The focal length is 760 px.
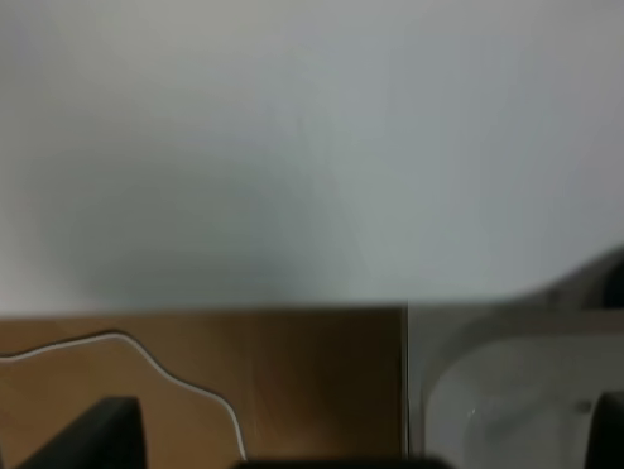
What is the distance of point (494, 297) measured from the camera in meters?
0.31

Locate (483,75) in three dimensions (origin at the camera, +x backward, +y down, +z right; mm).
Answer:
(-281, -58, 63)

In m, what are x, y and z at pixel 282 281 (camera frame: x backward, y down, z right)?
(-0.308, 0.019, -0.012)

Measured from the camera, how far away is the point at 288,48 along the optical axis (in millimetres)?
277

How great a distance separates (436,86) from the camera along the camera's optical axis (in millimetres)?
282

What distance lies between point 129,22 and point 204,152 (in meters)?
0.05

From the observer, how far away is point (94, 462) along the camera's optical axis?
102 mm

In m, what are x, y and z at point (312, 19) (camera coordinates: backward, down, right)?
(-0.273, -0.075, 0.000)

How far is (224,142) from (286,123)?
2.4 centimetres

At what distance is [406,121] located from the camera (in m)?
0.29

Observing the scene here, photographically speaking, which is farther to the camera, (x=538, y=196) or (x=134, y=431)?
(x=538, y=196)

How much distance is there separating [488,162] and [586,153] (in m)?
0.04

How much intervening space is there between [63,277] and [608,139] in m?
0.22

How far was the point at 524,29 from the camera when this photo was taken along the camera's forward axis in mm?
275

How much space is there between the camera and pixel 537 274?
0.31 metres

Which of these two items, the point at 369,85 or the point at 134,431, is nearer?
the point at 134,431

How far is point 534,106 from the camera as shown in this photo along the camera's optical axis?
285 millimetres

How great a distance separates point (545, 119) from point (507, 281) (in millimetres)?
66

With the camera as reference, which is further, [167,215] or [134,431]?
[167,215]

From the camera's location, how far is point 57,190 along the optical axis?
0.970 feet

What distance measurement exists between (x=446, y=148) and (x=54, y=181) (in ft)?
0.48
